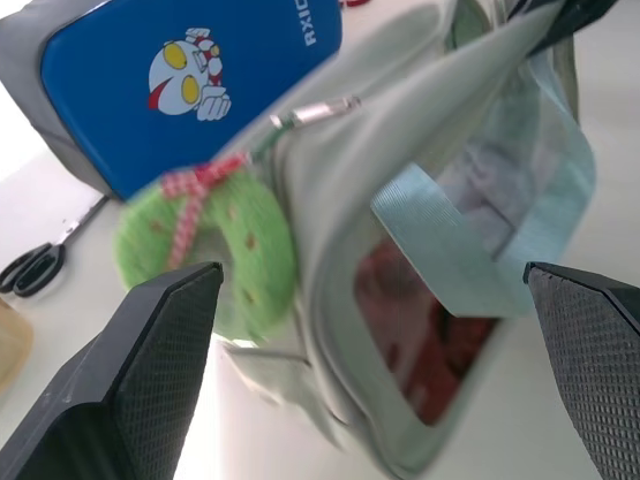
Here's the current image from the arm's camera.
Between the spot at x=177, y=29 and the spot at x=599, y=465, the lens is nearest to the spot at x=599, y=465.
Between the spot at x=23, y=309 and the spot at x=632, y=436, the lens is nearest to the spot at x=632, y=436.
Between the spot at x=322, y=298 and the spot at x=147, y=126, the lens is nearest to the spot at x=322, y=298.
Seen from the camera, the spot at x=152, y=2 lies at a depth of 39.3 cm.
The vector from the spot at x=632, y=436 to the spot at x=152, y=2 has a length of 44.4 cm.
